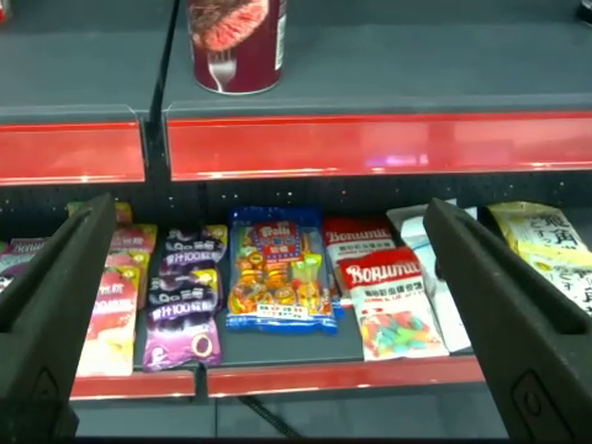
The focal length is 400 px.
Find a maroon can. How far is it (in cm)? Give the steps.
Pixel: (236, 26)
Opposite edges: (193, 47), (283, 47)
Span in pixels = 283 - 193 = 90 px
True span ≈ 5.9 cm
Distance = focal length * true span / span in pixels = 400 * 5.9 / 90 = 26.2 cm
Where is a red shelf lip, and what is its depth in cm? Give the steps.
Pixel: (537, 141)
Opposite edges: (402, 115), (403, 173)
Span in pixels = sqrt((403 - 402)^2 + (173 - 115)^2) = 58 px
True span ≈ 3.8 cm
Distance = focal length * true span / span in pixels = 400 * 3.8 / 58 = 26.2 cm
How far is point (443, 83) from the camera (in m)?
0.28
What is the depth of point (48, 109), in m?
0.26
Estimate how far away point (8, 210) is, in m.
0.71
